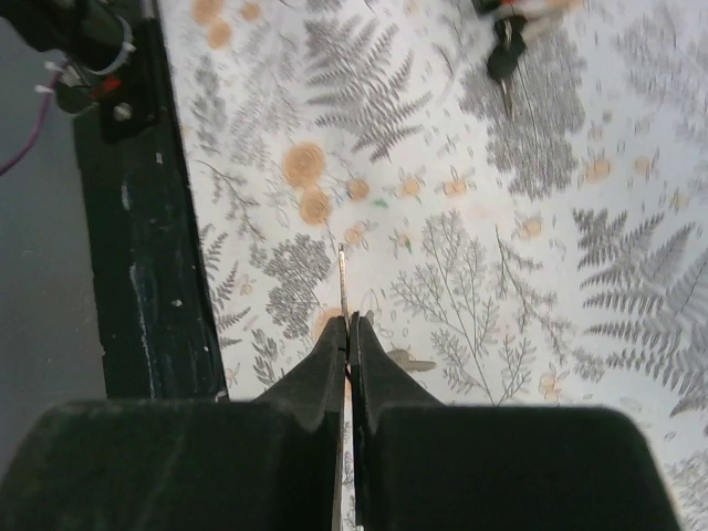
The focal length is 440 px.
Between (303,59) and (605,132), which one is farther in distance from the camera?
(303,59)

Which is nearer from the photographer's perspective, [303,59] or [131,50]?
[303,59]

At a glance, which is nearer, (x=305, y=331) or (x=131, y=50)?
(x=305, y=331)

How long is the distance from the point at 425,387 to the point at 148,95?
0.392m

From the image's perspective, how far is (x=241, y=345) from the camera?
36.6cm

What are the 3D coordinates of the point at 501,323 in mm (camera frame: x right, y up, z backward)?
(102, -37, -302)

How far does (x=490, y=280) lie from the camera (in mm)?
308

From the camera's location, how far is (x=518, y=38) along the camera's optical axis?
31.9cm

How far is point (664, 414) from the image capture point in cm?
26.3

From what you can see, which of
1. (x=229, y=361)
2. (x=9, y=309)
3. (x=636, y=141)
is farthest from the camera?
(x=9, y=309)

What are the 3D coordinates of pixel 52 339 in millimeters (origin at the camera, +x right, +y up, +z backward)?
(-311, -71, -443)

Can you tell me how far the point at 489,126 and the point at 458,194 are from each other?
0.183ft

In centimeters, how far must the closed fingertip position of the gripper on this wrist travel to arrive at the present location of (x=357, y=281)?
19.2

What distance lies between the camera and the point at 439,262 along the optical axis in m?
0.322

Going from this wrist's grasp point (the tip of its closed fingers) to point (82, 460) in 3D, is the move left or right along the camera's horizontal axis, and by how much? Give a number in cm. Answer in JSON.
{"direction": "left", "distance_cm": 1.8}

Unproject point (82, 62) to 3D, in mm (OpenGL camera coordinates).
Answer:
(-274, 210, -433)

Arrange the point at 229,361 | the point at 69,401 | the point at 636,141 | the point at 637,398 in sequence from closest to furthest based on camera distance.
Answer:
the point at 637,398 → the point at 636,141 → the point at 229,361 → the point at 69,401

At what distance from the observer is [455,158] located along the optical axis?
1.081ft

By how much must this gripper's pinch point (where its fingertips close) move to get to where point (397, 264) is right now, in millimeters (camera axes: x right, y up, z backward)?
(34, 23, -183)

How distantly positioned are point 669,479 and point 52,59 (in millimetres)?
704

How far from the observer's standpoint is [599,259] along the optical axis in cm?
28.7

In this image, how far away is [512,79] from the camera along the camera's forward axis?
0.323m

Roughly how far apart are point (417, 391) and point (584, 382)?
0.243 meters

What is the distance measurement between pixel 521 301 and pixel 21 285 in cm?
50.9

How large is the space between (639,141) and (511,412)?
0.328m

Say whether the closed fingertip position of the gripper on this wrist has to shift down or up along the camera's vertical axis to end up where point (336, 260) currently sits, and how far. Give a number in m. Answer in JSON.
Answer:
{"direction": "up", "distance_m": 0.027}

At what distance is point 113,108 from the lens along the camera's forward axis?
1.487 ft
